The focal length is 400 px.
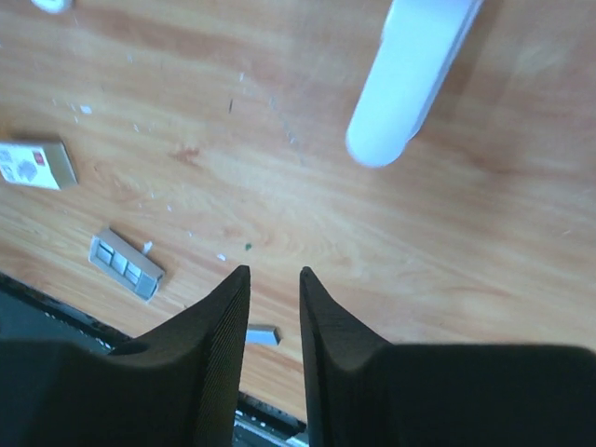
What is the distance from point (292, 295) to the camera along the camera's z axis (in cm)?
26.0

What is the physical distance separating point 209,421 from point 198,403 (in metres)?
0.013

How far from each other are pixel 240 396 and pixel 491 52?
32.0 centimetres

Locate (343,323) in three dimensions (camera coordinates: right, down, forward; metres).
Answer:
(0.010, 0.023, 0.091)

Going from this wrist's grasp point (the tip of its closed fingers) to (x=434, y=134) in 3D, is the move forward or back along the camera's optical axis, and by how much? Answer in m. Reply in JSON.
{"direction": "forward", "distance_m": 0.028}

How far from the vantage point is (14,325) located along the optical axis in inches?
17.60

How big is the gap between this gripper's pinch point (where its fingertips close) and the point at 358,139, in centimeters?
5.9

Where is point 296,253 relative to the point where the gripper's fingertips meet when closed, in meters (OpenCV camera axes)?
(0.008, -0.001, 0.092)

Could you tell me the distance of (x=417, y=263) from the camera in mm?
213

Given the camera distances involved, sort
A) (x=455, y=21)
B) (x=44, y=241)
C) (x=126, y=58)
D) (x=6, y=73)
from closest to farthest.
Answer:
(x=455, y=21) → (x=126, y=58) → (x=6, y=73) → (x=44, y=241)

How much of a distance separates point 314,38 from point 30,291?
399mm

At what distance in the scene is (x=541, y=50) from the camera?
14.8 centimetres

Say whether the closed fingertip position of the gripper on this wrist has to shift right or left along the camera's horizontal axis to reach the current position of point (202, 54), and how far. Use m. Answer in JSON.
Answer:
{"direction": "left", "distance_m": 0.039}

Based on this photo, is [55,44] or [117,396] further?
[55,44]

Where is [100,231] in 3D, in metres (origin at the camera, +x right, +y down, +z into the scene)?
(-0.147, 0.006, 0.294)

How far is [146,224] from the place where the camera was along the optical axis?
0.916 feet

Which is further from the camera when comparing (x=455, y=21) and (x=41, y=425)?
(x=455, y=21)

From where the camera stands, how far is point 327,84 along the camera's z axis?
184 mm

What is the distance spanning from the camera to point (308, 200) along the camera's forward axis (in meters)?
0.219

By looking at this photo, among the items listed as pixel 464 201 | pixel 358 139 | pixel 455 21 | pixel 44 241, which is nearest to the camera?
pixel 455 21

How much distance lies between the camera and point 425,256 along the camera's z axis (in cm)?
21.0

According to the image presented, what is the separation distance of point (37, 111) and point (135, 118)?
0.277 feet

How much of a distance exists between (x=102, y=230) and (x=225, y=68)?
0.168 meters

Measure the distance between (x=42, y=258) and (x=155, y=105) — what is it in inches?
8.78

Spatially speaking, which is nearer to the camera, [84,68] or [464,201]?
[464,201]

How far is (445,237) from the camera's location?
200 mm

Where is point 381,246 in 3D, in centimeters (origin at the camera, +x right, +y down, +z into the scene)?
(4.5, 1.2, 21.7)
